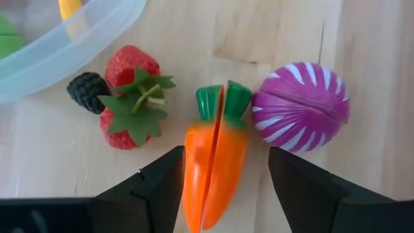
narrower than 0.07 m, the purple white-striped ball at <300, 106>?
yep

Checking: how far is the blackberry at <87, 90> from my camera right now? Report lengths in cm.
12.6 cm

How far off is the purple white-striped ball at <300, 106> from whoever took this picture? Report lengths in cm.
10.8 cm

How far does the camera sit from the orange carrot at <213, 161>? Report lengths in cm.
11.5 cm

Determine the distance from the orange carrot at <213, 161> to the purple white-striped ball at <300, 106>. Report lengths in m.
0.054 m

